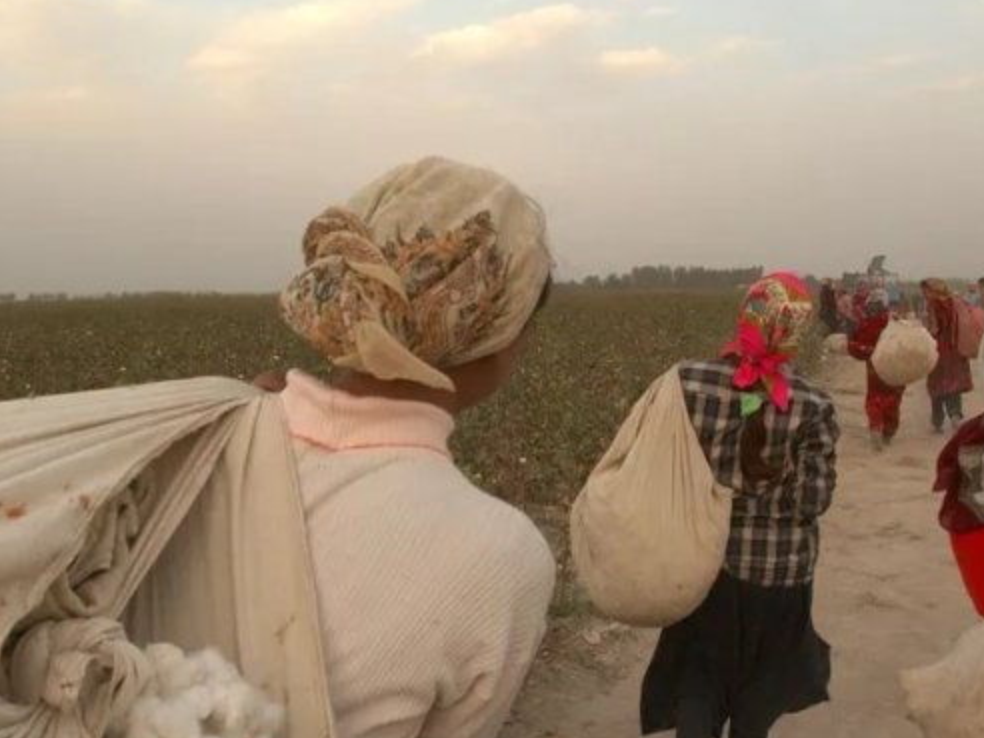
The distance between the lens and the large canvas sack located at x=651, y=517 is 14.3 feet.
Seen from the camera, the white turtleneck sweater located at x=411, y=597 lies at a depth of 7.9 feet.
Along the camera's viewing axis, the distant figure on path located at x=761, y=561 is 15.0 feet out.
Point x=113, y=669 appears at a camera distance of 7.5 feet.
